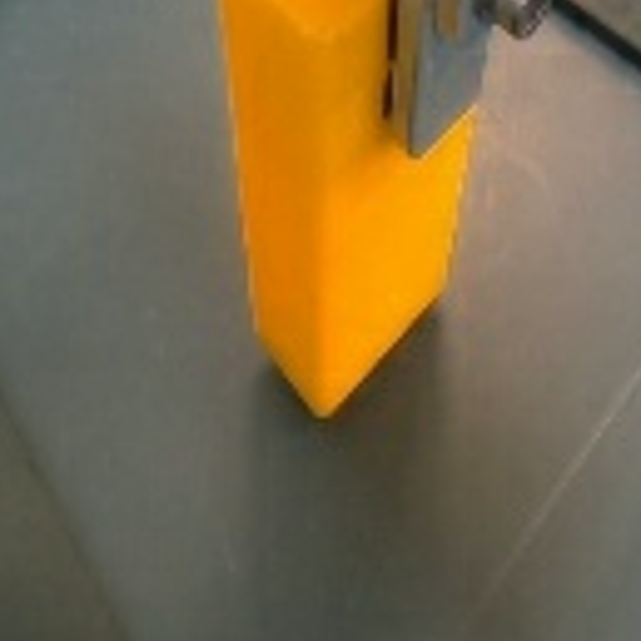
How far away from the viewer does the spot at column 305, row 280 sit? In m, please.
0.173 m

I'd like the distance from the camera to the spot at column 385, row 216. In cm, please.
17.4 cm

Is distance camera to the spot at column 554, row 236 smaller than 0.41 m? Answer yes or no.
yes

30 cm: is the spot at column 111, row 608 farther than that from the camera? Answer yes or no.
no

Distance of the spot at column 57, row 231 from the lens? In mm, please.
241 mm

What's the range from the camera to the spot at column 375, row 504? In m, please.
0.199 m

